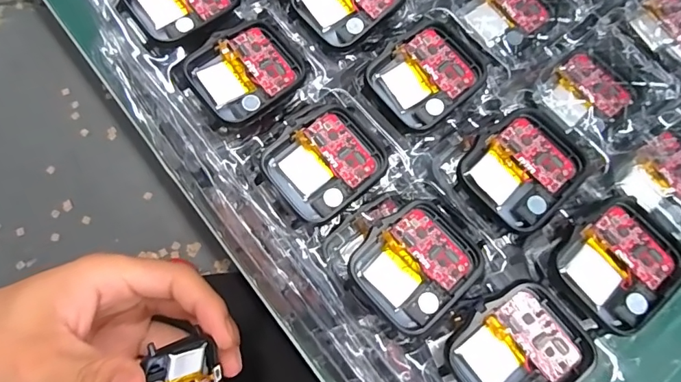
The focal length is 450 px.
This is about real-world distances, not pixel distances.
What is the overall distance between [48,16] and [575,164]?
121.3 cm

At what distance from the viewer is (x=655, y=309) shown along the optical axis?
16.6 cm

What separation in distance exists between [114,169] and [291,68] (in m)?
0.937

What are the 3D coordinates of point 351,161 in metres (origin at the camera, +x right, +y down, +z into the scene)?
(0.004, -0.012, 0.179)

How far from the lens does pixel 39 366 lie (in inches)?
7.68

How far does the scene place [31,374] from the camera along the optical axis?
0.194 metres

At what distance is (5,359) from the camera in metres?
0.194

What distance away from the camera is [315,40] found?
0.194m

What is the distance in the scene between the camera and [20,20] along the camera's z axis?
1.016 m

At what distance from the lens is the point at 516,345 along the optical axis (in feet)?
0.529

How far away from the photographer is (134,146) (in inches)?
39.06

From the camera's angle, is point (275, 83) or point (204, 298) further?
point (204, 298)

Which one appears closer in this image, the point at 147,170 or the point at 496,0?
the point at 496,0

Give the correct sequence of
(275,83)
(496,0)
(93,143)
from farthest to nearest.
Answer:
1. (93,143)
2. (496,0)
3. (275,83)

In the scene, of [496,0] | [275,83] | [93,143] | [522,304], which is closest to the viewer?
[522,304]

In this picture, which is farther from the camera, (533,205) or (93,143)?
(93,143)

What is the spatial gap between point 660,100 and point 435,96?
0.097 metres

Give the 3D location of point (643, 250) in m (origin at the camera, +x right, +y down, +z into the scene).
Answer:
(0.111, 0.021, 0.172)

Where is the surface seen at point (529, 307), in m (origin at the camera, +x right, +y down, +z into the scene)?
(0.065, 0.039, 0.161)

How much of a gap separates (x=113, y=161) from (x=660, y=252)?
1031 millimetres

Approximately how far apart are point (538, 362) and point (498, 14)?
0.147 meters

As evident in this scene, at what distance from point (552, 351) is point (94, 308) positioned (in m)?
0.201

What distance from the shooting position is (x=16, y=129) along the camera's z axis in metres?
0.964
